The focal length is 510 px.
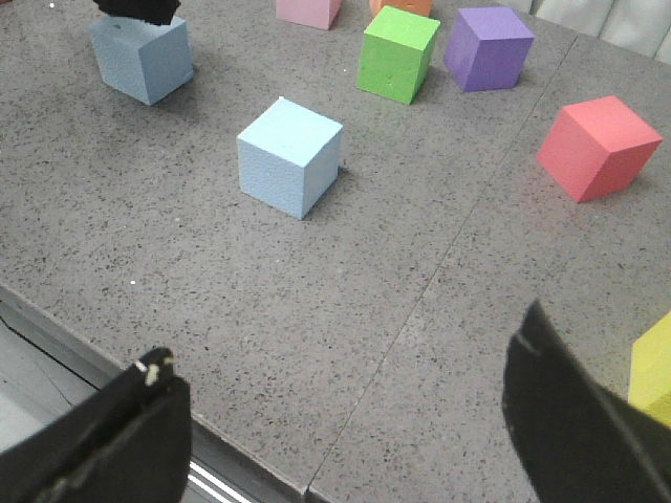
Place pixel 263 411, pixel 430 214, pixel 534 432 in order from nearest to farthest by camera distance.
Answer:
1. pixel 534 432
2. pixel 263 411
3. pixel 430 214

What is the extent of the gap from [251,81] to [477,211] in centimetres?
26.2

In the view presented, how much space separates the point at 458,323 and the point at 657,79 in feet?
1.462

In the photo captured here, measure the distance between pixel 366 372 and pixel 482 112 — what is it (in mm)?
318

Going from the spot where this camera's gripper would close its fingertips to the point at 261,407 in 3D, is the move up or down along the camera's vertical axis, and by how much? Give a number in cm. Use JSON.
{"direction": "down", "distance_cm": 7.1}

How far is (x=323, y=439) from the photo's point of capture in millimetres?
310

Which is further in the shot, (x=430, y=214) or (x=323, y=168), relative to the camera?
(x=430, y=214)

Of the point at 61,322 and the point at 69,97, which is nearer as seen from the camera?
the point at 61,322

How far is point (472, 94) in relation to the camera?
549 millimetres

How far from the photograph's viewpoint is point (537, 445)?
0.325 feet

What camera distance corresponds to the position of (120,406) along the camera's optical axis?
87mm

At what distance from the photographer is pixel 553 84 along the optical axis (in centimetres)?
57.6

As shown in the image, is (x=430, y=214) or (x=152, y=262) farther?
(x=430, y=214)

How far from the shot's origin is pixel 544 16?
2.205 ft

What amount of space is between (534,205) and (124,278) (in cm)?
33.9

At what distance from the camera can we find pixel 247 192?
0.425m

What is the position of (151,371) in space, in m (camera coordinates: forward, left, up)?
(0.099, 0.035, -0.025)

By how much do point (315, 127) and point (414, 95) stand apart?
177 mm

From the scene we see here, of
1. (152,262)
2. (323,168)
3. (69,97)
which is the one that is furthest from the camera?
(69,97)

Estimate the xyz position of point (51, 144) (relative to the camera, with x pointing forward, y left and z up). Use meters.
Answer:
(0.443, 0.239, 0.081)

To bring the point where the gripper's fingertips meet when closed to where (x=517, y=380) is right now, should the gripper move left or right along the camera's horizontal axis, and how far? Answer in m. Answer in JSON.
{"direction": "right", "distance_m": 0.035}

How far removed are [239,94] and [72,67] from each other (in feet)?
0.544

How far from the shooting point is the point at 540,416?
0.317 ft

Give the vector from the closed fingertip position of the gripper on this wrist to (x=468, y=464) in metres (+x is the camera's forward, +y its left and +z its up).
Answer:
(0.193, -0.078, -0.102)

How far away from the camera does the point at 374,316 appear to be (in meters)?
0.367

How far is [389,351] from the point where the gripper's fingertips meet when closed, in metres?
0.241

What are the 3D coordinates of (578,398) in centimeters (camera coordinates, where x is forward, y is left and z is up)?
(8.7, -4.1, -2.6)
